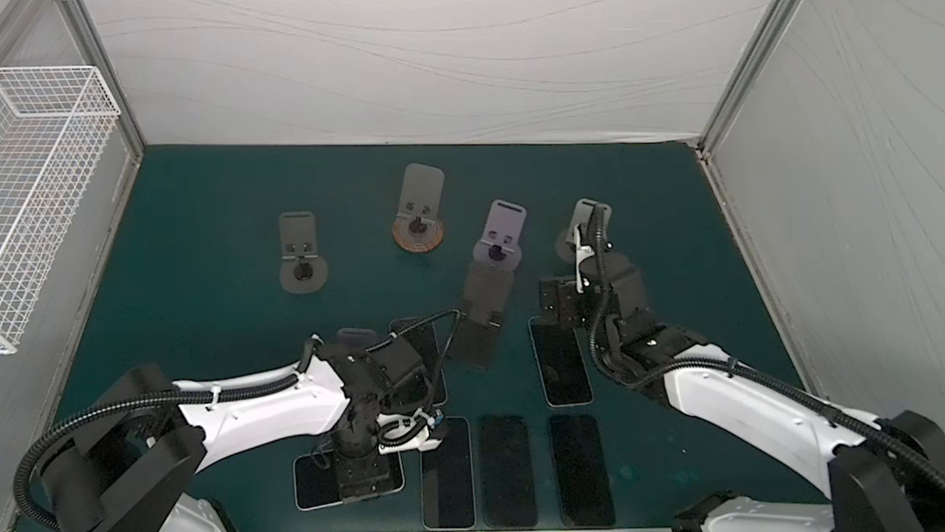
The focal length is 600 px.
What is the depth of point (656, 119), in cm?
124.7
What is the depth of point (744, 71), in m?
1.125
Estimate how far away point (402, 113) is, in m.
1.200
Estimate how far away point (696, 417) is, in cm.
60.4
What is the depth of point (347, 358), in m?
0.646
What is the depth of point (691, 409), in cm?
60.1
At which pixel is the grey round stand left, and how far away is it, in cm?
(302, 272), 105.9 cm
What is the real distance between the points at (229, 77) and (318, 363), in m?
0.711
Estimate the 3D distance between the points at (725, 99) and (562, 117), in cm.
31.3
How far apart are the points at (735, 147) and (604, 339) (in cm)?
75.8
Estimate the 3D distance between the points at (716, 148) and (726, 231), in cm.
22.3
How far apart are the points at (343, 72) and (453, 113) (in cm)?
23.6
